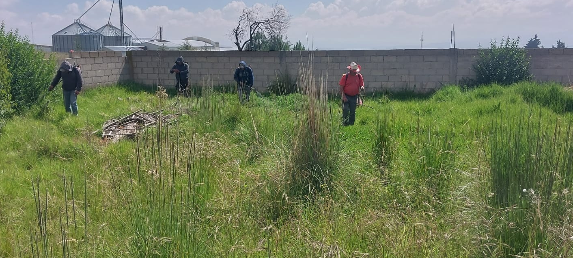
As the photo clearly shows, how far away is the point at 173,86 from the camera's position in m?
15.0

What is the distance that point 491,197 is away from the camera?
3.19m

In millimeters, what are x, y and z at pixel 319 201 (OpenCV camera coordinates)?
(292, 649, 4039)

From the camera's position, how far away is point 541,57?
12.7m

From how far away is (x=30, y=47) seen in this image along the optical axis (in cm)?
1062

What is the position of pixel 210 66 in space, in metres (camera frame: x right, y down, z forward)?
(-2.53, -2.09, 14.88)

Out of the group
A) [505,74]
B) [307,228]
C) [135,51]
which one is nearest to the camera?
[307,228]

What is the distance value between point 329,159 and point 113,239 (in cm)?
204

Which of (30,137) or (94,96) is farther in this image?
(94,96)

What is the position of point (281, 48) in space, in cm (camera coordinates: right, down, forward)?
(-28, -432, 2406)

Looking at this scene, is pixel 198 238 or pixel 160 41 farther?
pixel 160 41

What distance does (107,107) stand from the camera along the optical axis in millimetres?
11151

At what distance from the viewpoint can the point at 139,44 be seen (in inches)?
1745

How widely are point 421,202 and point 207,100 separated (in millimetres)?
3618

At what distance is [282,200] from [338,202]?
494 mm

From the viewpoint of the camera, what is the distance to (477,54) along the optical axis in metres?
13.0

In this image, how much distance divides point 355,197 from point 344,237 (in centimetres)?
90

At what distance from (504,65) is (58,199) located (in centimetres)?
1157

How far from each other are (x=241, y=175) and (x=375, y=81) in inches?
386

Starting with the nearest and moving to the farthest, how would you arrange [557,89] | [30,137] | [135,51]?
[30,137]
[557,89]
[135,51]

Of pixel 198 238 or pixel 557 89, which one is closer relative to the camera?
pixel 198 238

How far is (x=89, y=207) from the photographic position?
13.9ft

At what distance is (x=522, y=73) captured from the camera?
40.5 feet
